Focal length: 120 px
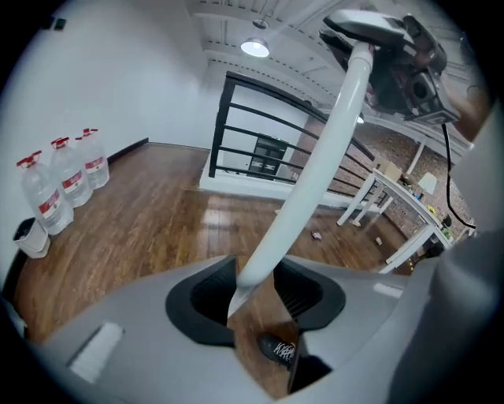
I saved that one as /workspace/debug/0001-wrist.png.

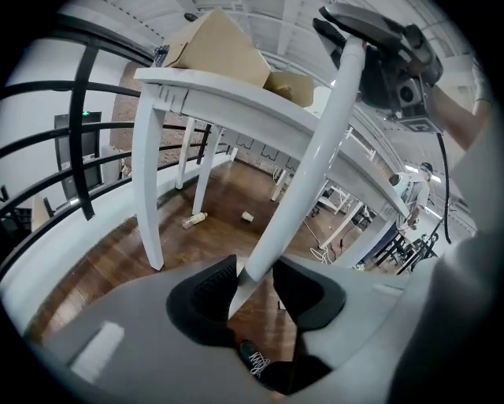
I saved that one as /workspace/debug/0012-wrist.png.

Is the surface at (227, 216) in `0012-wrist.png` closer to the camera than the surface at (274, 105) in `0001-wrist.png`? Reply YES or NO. YES
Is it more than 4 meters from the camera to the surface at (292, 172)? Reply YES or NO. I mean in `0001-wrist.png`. YES
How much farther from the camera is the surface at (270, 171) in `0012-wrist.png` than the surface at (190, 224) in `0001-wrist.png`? 2.4 meters
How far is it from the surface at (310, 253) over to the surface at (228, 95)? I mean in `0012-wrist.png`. 1.4 meters
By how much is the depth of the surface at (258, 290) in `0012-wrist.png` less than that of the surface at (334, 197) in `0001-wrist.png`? 1.1 meters
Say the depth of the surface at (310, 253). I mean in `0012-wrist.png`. 1.1 meters
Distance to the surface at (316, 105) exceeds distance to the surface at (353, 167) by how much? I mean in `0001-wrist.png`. 1.6 meters
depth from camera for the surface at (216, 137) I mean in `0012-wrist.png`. 0.6 meters
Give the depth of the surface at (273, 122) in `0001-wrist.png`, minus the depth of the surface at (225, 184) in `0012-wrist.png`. 3.7 meters
